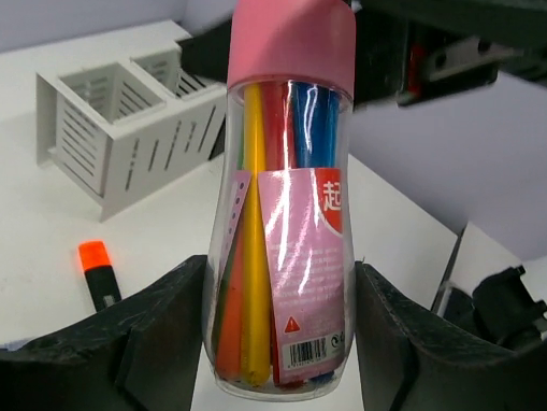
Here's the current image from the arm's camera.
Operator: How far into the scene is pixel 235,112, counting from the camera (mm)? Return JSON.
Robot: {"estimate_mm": 135}
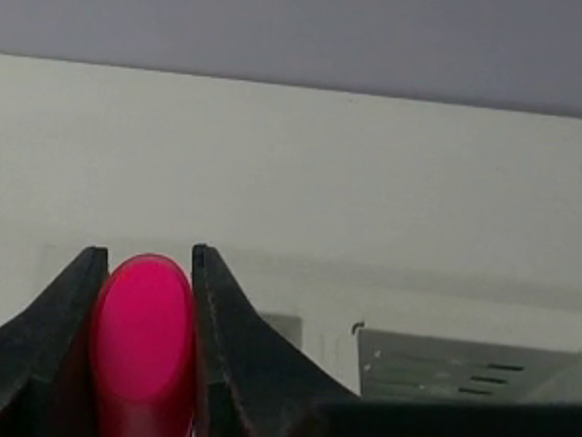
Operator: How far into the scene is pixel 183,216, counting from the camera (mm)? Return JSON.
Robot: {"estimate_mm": 412}
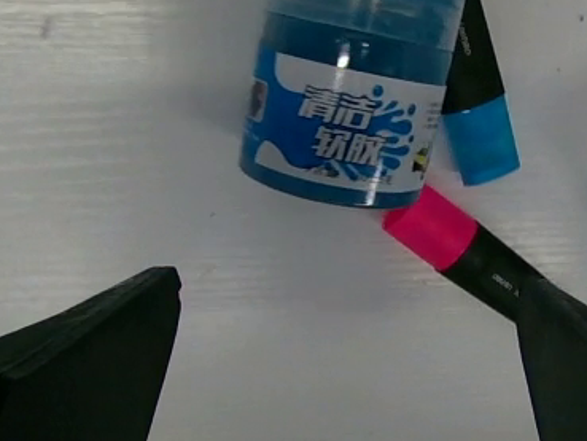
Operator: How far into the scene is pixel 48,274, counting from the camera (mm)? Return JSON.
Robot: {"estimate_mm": 251}
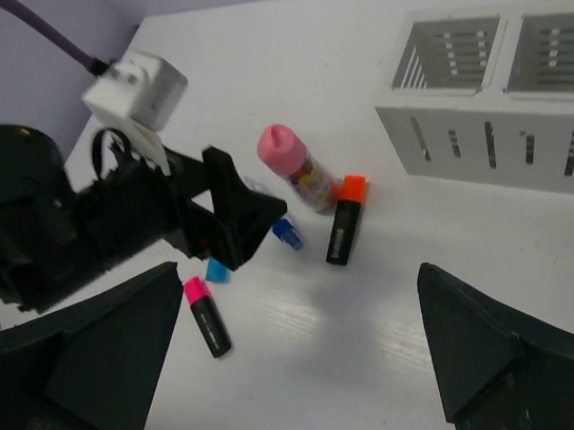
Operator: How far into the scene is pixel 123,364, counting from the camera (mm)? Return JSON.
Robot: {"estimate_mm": 108}
